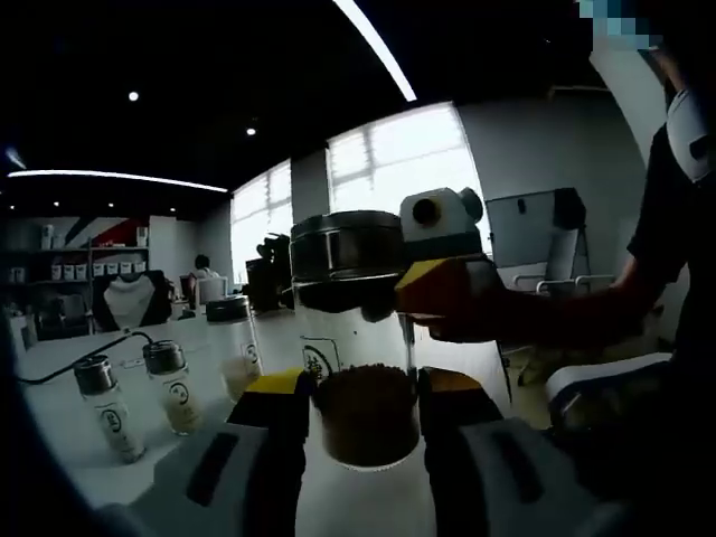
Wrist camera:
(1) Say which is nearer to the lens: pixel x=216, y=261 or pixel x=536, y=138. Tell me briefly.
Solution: The closer one is pixel x=536, y=138.
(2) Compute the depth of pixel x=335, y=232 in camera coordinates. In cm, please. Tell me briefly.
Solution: It's about 8.3 centimetres away.
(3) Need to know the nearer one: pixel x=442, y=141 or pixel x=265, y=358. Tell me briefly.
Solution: Going with pixel x=265, y=358.
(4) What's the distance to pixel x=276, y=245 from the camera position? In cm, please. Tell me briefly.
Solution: Roughly 91.8 centimetres.
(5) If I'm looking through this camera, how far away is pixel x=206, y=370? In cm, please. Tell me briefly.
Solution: Close to 29.3 centimetres.
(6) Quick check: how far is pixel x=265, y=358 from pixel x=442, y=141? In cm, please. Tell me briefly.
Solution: It's about 256.2 centimetres.
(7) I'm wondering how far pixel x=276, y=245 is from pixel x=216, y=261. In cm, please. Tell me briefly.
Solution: Straight line: 401.7 centimetres.
